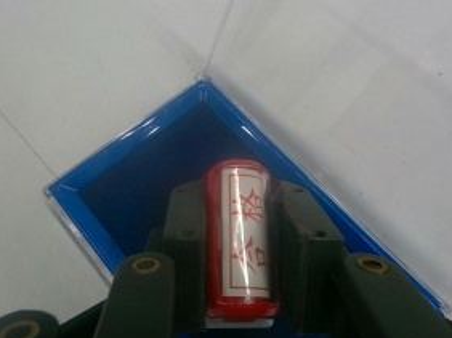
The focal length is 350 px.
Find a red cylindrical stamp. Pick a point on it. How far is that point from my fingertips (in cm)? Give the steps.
Where the fingertips would meet: pixel (233, 212), depth ≈ 11.2 cm
Red cylindrical stamp: pixel (241, 290), depth ≈ 8.3 cm
Ahead = object depth − fingertip depth = 8.3 − 11.2 = -2.9 cm
Right of the fingertips ≈ -0.1 cm
Down from the fingertips ≈ 1.7 cm
Total distance = √(ahead² + right² + down²) = √((-2.9)² + (-0.1)² + 1.7²) = 3.4 cm
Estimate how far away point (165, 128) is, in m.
0.148
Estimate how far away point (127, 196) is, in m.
0.137
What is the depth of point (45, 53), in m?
0.180
